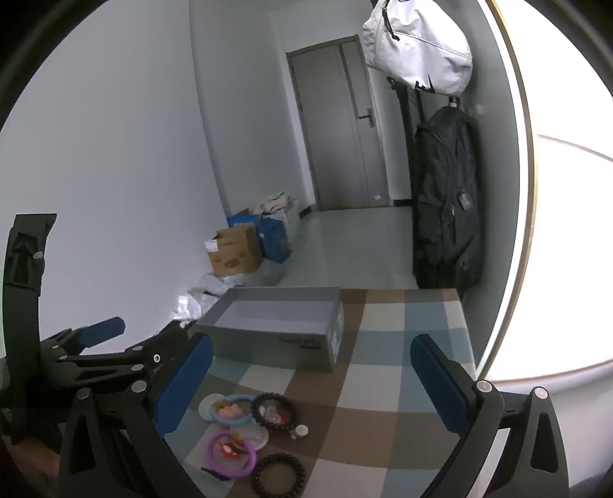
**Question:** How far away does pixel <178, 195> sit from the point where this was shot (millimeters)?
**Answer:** 1085 mm

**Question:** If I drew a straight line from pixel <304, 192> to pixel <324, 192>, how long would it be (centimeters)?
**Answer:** 22.4 cm

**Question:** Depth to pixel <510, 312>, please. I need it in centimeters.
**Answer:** 32.3 cm

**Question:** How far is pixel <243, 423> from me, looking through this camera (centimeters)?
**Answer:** 18.9 cm

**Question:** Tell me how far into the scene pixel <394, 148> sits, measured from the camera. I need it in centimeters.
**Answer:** 209.8 cm

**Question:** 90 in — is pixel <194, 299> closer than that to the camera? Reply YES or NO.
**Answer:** YES

